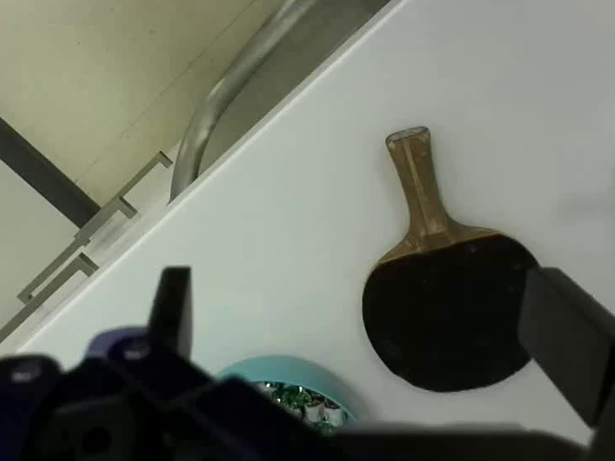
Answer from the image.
**What's the z-distance of the black paddle @ column 446, row 320 from the camera? Answer in a sentence.**
The camera sees the black paddle @ column 446, row 320 at a depth of 21 inches.

**How far away does the spot at column 54, row 139 sit from the point where this was shot? Answer in a sentence.**
From the viewpoint of this photo, the spot at column 54, row 139 is 56 inches away.

**So how far is the spot at column 456, row 400 from the spot at column 287, row 345? Answer in a sentence.**
From the spot at column 456, row 400 to the spot at column 287, row 345 it is 7 inches.

**Can you see whether the spot at column 458, row 197 or the spot at column 456, row 400 is farther from the camera? Answer in a sentence.**
Of the spot at column 458, row 197 and the spot at column 456, row 400, the more remote from the camera is the spot at column 456, row 400.

**Report the depth difference of the spot at column 189, row 58 with respect to the spot at column 380, row 222. Answer in a sentence.**
Taking the spot at column 380, row 222 as the reference, the spot at column 189, row 58 is farther away by 34 inches.

**dist the spot at column 189, row 58 to the black paddle @ column 446, row 320? Answer in a sentence.**
The Euclidean distance from the spot at column 189, row 58 to the black paddle @ column 446, row 320 measures 40 inches.

**Tell me how far into the scene the spot at column 287, row 345 sits, measured from the camera. Answer in a sentence.**
Relative to the camera, the spot at column 287, row 345 sits at a depth of 22 inches.

**Give me the range from the camera to the spot at column 181, row 104. Answer in a sentence.**
Seen from the camera, the spot at column 181, row 104 lies at a depth of 55 inches.

